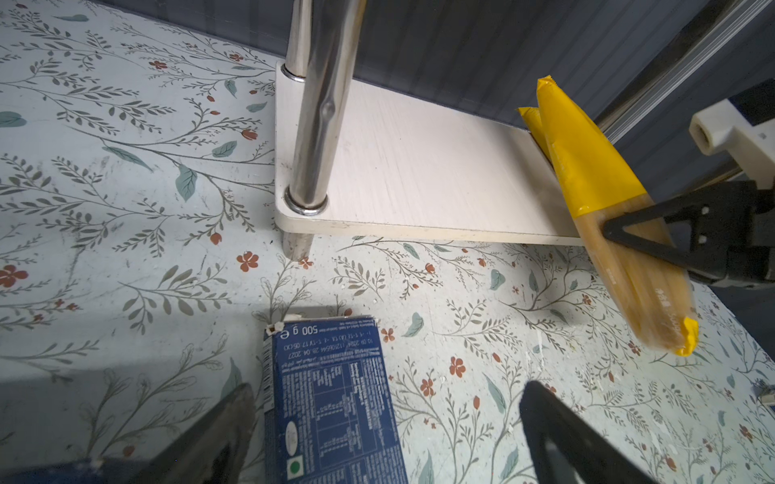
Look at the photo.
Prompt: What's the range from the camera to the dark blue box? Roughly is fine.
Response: 155 mm.

